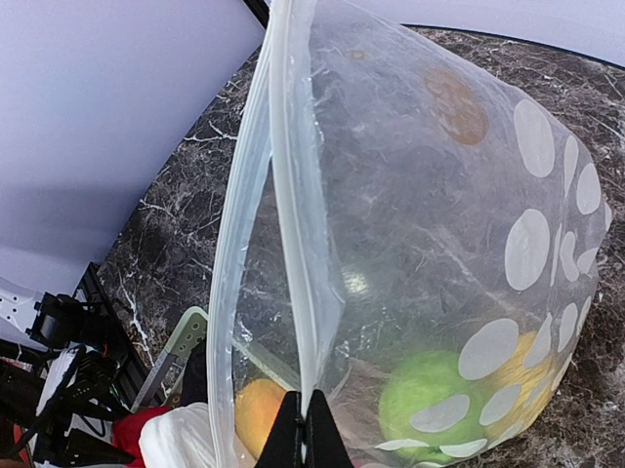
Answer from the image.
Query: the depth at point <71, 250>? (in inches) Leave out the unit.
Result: 24.0
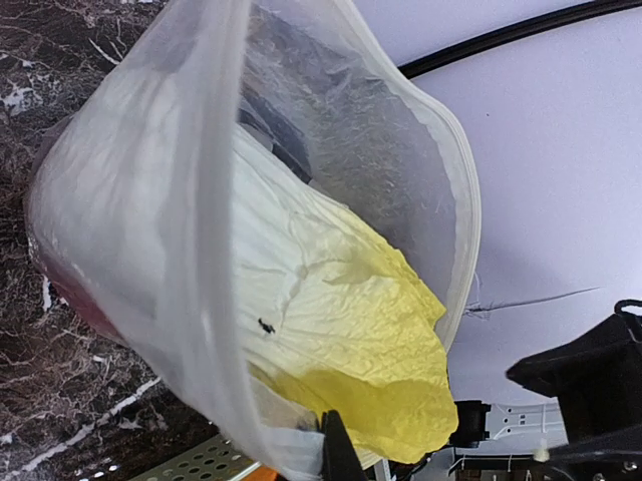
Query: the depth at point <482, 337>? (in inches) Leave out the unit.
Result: 28.2
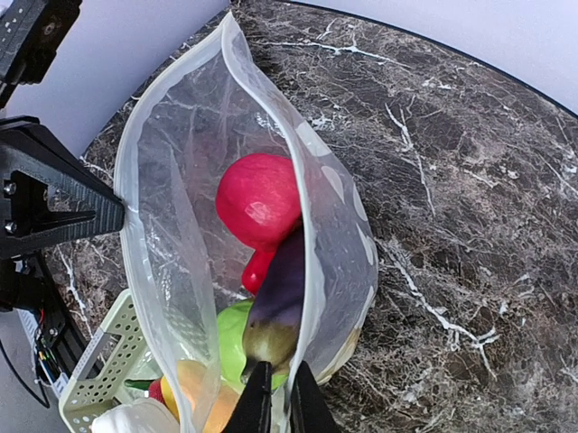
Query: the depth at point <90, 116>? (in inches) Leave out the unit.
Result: 21.5
